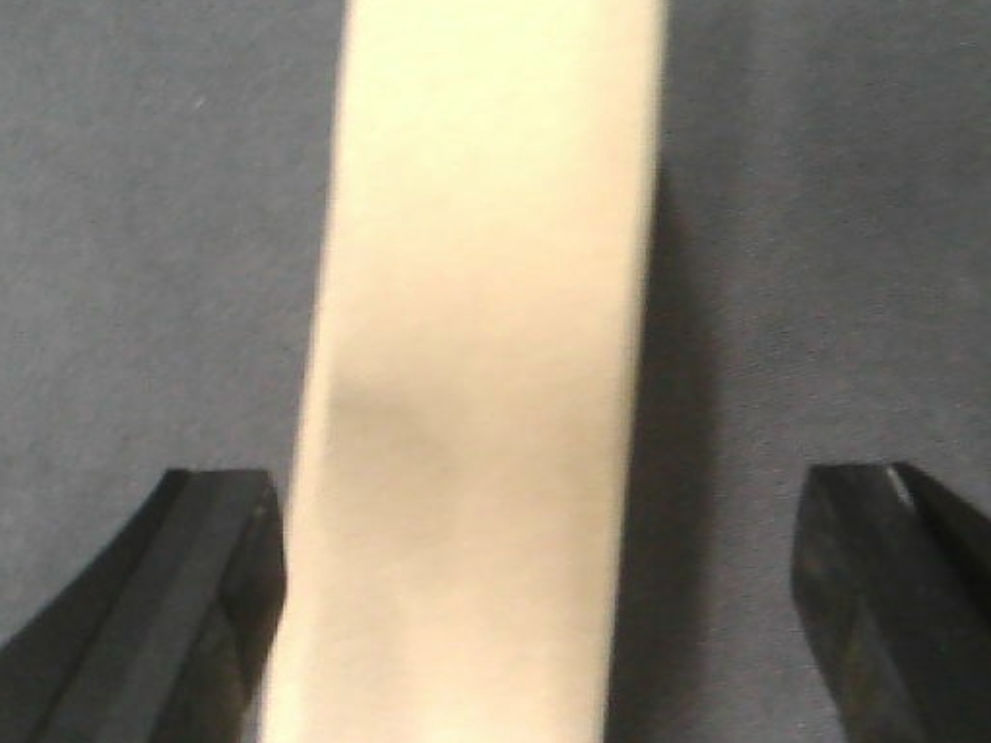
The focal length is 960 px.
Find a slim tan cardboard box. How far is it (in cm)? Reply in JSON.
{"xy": [462, 447], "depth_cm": 15.8}
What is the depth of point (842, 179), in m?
0.30
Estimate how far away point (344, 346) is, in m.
0.16
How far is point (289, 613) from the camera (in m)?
0.14
